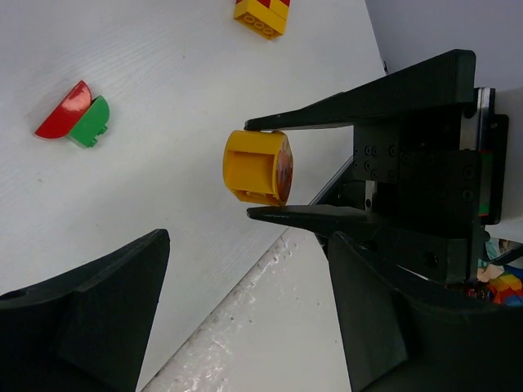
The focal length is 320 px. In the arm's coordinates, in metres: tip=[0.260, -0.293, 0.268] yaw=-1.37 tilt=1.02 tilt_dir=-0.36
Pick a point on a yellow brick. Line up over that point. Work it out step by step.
Yellow brick: at (251, 14)
Going straight down, the gripper lands at: (103, 203)
Gap right in the picture ≈ 0.165 m
Gap up in the picture ≈ 0.229 m
Picture right, in the arm's axes = (cos(yaw), sin(yaw)) = (cos(-1.37), sin(-1.37)) = (0.199, -0.980)
Picture up, in the arm's axes = (-sin(yaw), cos(yaw)) = (0.980, 0.199)
Move = gap right · picture right + gap up · picture up = 0.165 · (0.199, -0.980) + 0.229 · (0.980, 0.199) = (0.257, -0.116) m
Goal = tip + move = (0.260, -0.293) + (0.257, -0.116) = (0.517, -0.409) m
Distance to move = √(0.257² + (-0.116)²) = 0.282 m
Already lined up (within 0.02 m)? 0.282 ≥ 0.02, so no
